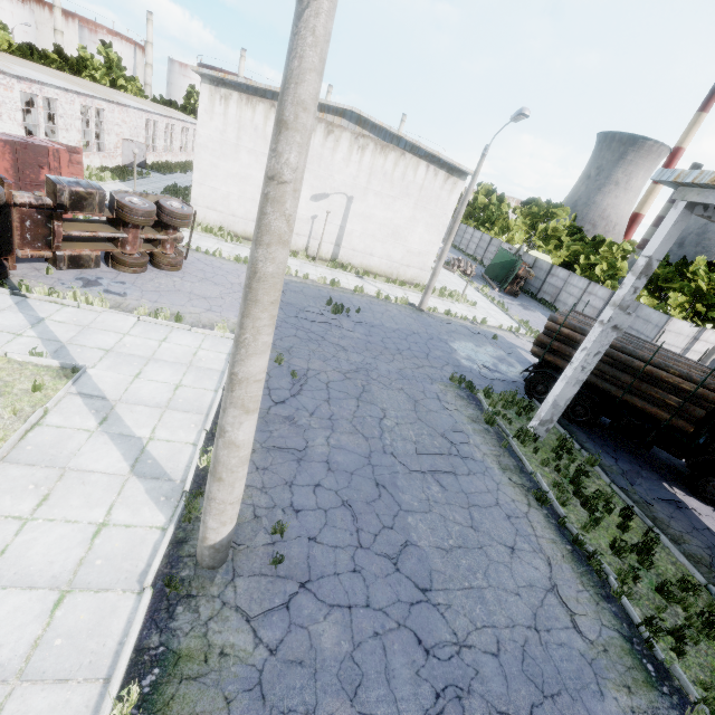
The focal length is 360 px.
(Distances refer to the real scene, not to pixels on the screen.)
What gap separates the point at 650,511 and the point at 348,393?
380 inches

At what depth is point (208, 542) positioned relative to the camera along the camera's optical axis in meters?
5.33

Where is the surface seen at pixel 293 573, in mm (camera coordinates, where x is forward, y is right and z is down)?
(5938, -1067, 3590)

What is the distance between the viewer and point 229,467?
4672 millimetres

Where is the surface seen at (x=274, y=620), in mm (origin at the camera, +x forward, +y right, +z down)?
(5297, -1233, 3898)

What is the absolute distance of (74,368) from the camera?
8516 mm

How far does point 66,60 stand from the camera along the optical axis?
164 ft

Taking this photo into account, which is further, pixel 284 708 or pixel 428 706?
pixel 428 706

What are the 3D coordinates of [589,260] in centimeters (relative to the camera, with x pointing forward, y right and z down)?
(3497, 2268, -945)

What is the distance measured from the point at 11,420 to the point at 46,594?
3.80 m

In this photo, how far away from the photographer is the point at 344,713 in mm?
4637

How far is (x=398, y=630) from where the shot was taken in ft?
18.7

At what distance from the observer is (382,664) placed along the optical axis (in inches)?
206

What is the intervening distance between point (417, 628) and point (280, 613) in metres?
2.23

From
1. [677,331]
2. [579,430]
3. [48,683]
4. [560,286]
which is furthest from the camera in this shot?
[560,286]

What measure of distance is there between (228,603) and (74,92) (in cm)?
3391

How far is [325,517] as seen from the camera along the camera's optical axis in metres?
7.09

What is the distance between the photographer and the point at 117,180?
88.1ft

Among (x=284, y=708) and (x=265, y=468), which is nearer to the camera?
(x=284, y=708)

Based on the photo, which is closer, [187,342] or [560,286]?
[187,342]

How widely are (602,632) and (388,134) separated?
2395 centimetres

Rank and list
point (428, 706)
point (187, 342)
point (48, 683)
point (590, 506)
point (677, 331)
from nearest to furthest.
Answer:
1. point (48, 683)
2. point (428, 706)
3. point (590, 506)
4. point (187, 342)
5. point (677, 331)

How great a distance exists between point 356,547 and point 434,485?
9.34 ft
